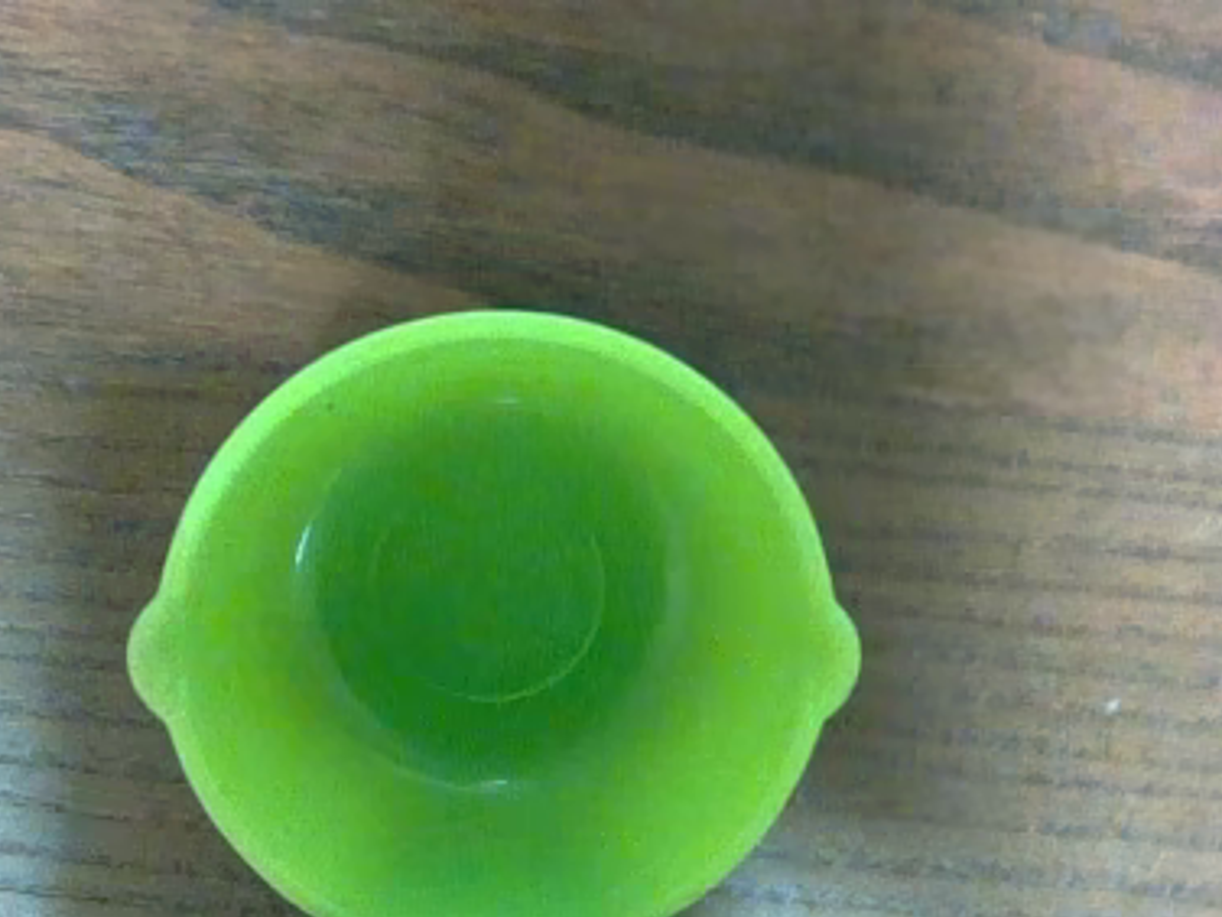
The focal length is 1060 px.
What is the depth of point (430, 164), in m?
0.091
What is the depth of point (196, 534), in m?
0.073
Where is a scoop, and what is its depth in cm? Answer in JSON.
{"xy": [492, 638], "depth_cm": 9.3}
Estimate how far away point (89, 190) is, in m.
0.091
